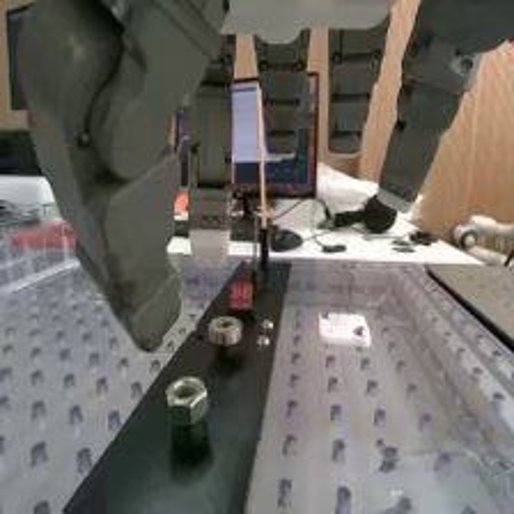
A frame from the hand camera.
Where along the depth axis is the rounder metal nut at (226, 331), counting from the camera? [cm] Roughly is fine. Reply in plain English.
That's 21 centimeters.
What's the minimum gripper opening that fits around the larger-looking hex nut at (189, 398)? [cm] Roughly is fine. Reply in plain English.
2 centimeters or so.
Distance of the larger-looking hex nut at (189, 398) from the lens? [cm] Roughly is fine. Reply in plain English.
I'd say 15 centimeters.
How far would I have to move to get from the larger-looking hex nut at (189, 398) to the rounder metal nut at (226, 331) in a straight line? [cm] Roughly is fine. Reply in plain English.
The distance is about 6 centimeters.
